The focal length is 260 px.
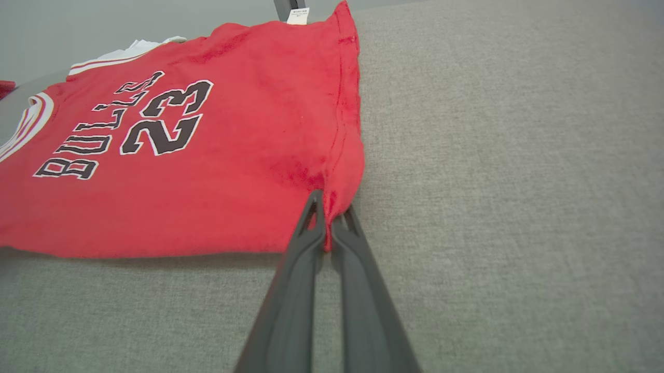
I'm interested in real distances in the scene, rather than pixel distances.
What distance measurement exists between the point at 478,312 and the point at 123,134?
302mm

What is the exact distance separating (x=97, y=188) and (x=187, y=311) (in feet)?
0.441

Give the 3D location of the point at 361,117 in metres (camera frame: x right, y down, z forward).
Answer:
(0.023, -0.050, 0.195)

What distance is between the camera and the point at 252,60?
26.3 centimetres

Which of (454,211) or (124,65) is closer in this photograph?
(454,211)

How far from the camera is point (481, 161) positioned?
16.0cm

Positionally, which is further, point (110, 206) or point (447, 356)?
point (110, 206)

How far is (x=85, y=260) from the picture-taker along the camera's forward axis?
168mm

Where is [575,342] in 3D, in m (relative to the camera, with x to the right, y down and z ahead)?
(0.107, 0.070, 0.105)

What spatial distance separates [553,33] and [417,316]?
28.9 centimetres

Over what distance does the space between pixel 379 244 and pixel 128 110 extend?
10.99 inches

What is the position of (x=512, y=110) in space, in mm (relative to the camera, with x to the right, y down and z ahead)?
(130, -52, 179)

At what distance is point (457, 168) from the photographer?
0.159 meters

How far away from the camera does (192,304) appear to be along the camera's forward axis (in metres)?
0.142

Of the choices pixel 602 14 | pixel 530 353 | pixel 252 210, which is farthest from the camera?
pixel 602 14

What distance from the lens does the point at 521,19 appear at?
0.253 m

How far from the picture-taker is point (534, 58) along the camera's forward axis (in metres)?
0.210

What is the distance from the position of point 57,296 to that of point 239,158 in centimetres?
15.2

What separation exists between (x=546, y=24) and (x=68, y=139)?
49.2cm

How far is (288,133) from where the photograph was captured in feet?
0.609

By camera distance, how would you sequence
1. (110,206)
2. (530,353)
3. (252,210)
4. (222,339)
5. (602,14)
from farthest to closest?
(602,14) → (110,206) → (252,210) → (222,339) → (530,353)

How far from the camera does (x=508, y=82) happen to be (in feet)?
0.645

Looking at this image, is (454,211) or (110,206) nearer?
(454,211)
